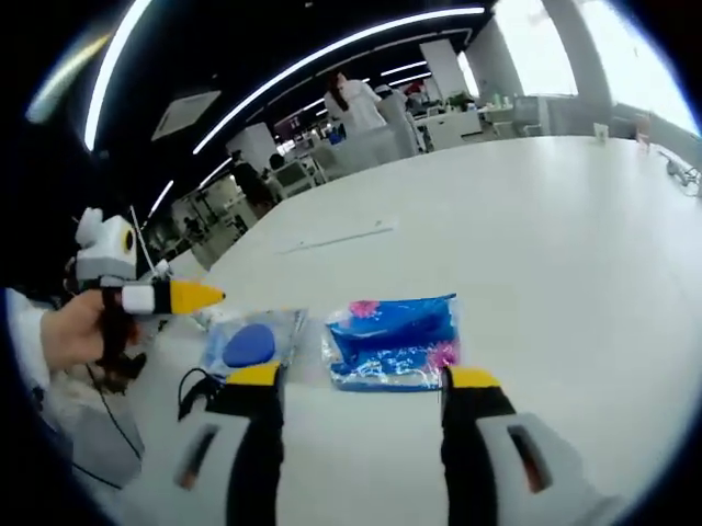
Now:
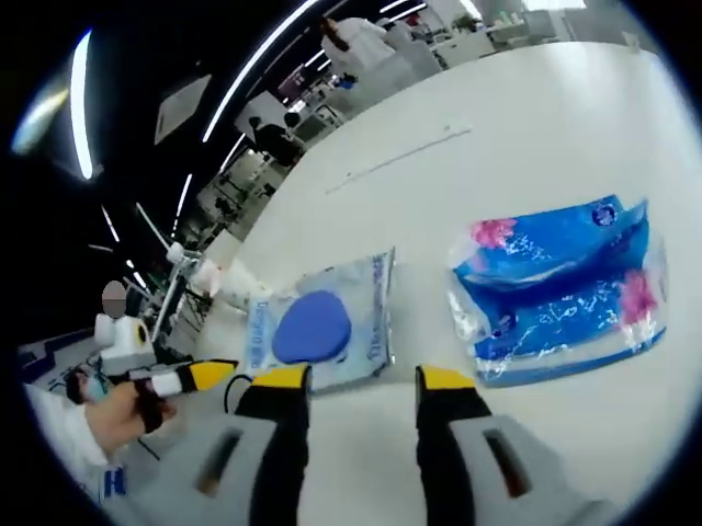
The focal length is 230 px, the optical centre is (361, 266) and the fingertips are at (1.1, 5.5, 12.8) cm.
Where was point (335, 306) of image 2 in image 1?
[267, 335]
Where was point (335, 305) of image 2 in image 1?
[267, 335]
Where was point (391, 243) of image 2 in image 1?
[308, 304]
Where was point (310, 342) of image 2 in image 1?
[248, 355]
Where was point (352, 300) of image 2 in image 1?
[278, 334]
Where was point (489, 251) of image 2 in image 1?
[358, 319]
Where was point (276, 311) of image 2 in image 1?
[229, 332]
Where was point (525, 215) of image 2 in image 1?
[387, 301]
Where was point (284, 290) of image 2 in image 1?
[236, 319]
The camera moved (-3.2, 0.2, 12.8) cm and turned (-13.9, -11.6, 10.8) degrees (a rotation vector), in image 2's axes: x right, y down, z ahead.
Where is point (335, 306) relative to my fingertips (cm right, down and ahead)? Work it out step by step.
Match in image 1: (267, 335)
Lens distortion: too large to triangulate
Depth by eye: about 20.7 cm
Right of the camera = (x - centre x) * depth / focal length = (335 - 361) * 20.7 / 230 = -2.3 cm
Down from the camera = (y - centre y) * depth / focal length = (306 - 266) * 20.7 / 230 = 3.6 cm
From the fingertips = (right, down, depth) - fingertips = (-2.3, 3.6, 20.7) - (1.1, 5.5, 12.8) = (-3.4, -1.9, 7.9) cm
Between the fingers? no
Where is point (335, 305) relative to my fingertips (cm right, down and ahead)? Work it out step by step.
Match in image 1: (267, 335)
Lens distortion: too large to triangulate
Depth by eye: about 20.7 cm
Right of the camera = (x - centre x) * depth / focal length = (335 - 361) * 20.7 / 230 = -2.3 cm
Down from the camera = (y - centre y) * depth / focal length = (305 - 266) * 20.7 / 230 = 3.5 cm
From the fingertips = (right, down, depth) - fingertips = (-2.3, 3.5, 20.7) - (1.1, 5.5, 12.8) = (-3.4, -2.0, 7.9) cm
Between the fingers? no
